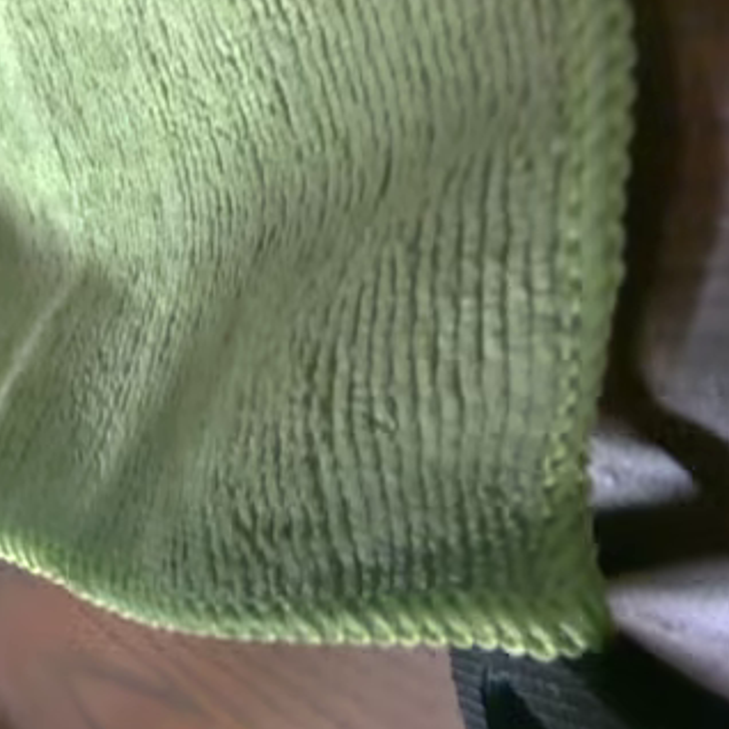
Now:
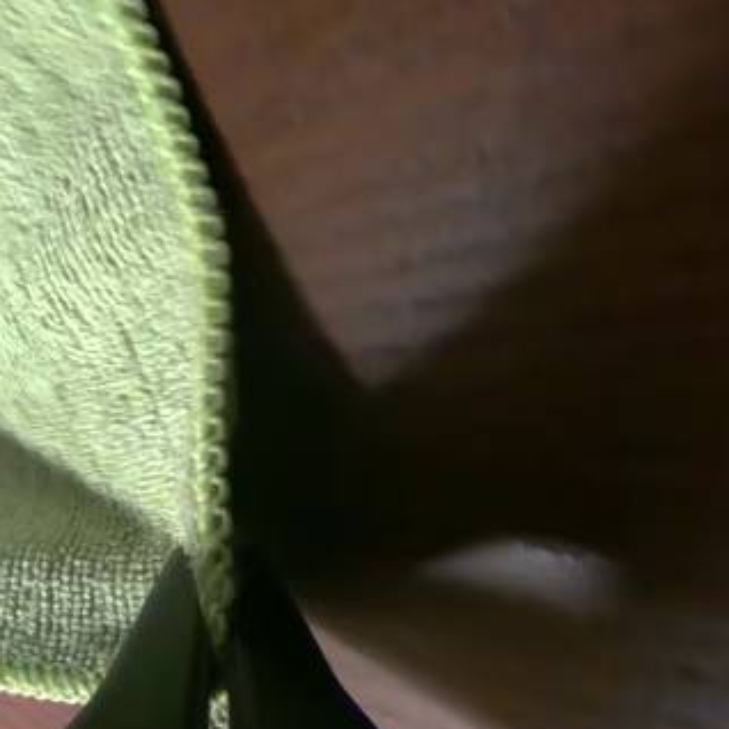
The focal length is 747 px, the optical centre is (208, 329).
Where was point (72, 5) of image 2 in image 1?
out of view
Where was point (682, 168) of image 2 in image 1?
out of view
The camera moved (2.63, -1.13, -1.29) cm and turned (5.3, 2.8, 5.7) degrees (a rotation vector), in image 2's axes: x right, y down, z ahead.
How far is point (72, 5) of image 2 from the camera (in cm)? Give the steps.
In image 1: out of view, so can't triangulate
Depth ≈ 8.0 cm
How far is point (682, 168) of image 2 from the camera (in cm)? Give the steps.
In image 1: out of view, so can't triangulate
Depth ≈ 4.7 cm
